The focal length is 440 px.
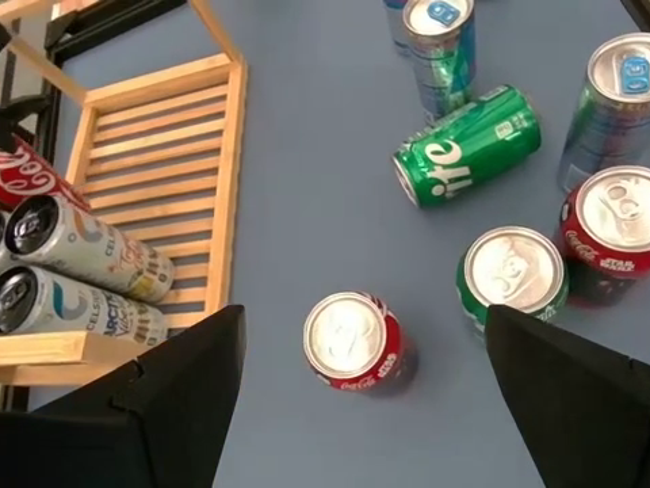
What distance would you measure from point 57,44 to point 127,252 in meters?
0.481

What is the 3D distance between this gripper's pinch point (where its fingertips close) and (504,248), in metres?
0.190

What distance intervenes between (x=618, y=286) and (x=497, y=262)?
92 millimetres

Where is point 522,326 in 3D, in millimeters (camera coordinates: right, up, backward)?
(40, -17, -90)

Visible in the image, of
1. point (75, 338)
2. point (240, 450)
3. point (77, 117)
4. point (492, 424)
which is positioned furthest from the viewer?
point (77, 117)

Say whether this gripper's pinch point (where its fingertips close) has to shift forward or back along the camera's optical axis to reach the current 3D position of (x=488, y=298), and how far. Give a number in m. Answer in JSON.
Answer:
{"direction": "forward", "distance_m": 0.153}

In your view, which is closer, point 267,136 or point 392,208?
point 392,208

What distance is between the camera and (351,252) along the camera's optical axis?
0.433m

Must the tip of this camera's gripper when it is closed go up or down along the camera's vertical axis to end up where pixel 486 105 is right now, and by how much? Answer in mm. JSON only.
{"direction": "up", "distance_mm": 136}

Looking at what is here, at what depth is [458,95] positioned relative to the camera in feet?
1.260

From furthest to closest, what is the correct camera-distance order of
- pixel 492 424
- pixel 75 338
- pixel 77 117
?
1. pixel 77 117
2. pixel 492 424
3. pixel 75 338

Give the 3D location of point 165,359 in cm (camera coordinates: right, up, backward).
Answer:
(-2.7, -2.0, -7.4)

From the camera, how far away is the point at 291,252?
1.487 feet

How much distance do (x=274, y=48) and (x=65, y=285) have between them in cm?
38.7

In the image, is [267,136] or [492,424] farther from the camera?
[267,136]

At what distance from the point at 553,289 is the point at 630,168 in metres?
0.087

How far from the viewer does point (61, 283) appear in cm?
34.4

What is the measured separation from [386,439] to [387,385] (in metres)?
0.043

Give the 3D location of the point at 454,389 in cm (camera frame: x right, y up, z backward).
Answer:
(10.7, -12.0, -36.1)

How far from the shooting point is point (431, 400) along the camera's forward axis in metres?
0.363

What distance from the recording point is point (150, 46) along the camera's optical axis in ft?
2.084

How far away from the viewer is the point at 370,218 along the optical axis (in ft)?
1.442

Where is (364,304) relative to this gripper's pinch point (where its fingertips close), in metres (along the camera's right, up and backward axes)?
(0.016, -0.019, -0.175)

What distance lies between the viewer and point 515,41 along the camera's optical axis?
458mm

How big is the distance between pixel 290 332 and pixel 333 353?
0.152 meters

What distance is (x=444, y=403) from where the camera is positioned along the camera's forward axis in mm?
359

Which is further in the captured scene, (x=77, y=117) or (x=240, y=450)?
(x=77, y=117)
